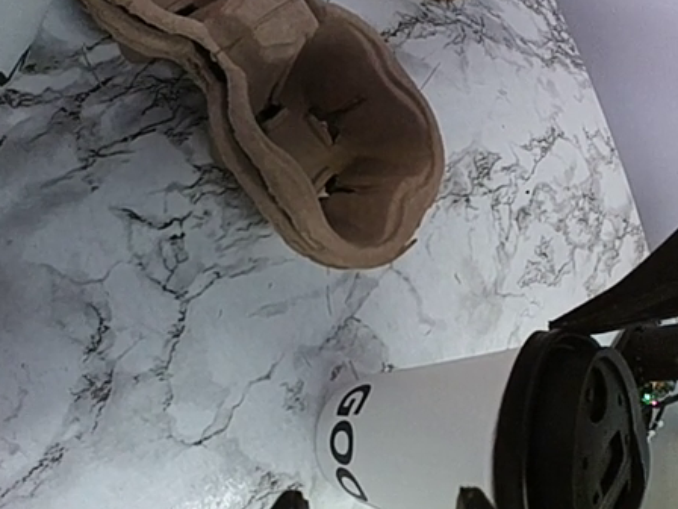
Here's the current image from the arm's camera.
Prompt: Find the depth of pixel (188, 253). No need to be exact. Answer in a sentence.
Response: Pixel (188, 253) is at a depth of 212 millimeters.

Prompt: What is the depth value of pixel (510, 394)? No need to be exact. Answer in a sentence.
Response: As far as I can tell, pixel (510, 394) is 144 millimeters from the camera.

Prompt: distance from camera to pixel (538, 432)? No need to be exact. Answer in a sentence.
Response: Seen from the camera, pixel (538, 432) lies at a depth of 137 millimeters.

